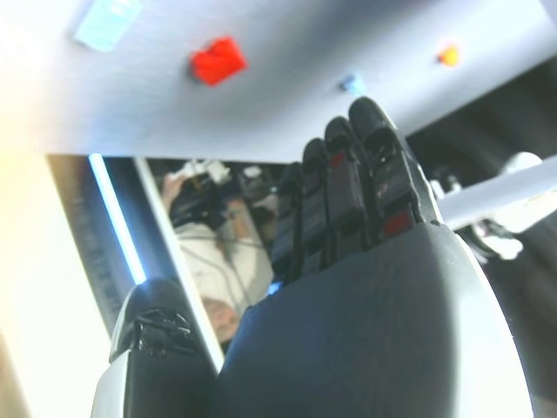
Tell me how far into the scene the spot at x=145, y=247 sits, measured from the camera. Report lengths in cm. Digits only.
49.4

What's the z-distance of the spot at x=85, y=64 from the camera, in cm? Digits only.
16.7

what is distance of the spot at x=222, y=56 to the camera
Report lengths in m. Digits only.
0.195

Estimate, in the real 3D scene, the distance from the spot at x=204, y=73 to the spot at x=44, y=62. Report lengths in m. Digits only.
0.089

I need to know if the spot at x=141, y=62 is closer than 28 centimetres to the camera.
Yes

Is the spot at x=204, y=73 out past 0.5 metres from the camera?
No

